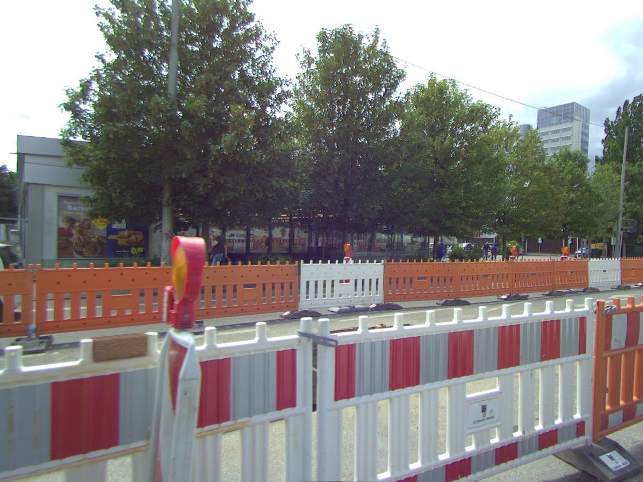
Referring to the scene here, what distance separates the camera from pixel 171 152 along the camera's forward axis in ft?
43.2

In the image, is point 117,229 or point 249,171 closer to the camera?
point 249,171

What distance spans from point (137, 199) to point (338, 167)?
7306 mm

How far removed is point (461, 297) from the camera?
430 inches

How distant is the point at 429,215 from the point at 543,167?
30.1 feet

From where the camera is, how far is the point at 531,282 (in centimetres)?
1160

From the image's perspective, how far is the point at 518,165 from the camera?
912 inches

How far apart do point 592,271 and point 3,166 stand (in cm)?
9327

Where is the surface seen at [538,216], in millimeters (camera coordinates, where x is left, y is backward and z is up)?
(-12593, -22338, 1368)

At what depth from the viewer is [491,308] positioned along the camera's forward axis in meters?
9.11

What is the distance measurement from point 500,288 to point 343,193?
7.95 metres

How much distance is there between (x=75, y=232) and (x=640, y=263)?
905 inches

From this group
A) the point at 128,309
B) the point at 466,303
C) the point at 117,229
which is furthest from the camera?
the point at 117,229

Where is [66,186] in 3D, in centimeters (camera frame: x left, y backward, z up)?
(1017, -1637, 211)

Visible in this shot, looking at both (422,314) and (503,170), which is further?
(503,170)

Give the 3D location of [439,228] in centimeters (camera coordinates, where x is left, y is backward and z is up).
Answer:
(-649, -2148, 65)

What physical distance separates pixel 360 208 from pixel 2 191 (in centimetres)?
8150

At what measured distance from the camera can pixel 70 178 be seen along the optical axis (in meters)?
16.4

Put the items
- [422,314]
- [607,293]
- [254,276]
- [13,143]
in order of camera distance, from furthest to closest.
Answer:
[13,143] → [607,293] → [422,314] → [254,276]

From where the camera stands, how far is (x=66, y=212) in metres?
16.5

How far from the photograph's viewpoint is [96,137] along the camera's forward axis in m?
13.1

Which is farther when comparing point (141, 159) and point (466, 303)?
point (141, 159)

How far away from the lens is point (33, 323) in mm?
5753
